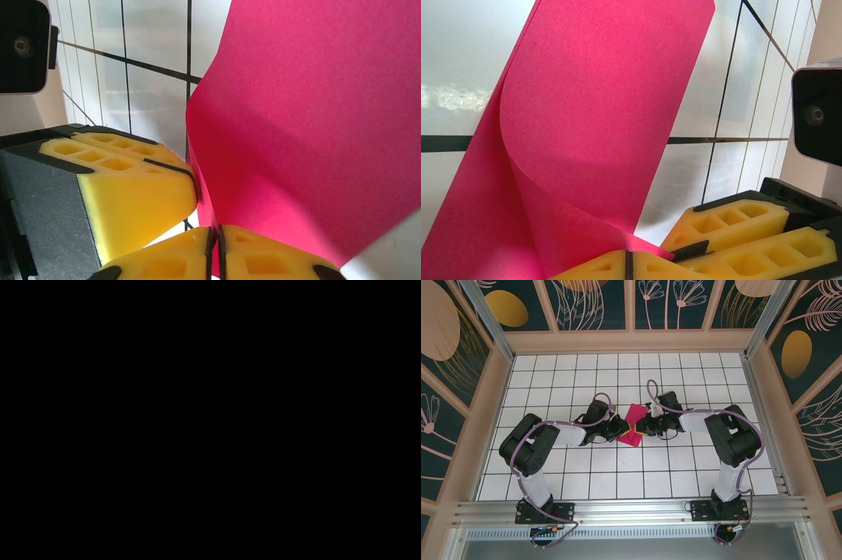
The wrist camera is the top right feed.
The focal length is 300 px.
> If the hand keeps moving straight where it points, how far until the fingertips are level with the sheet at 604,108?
around 4.3 centimetres
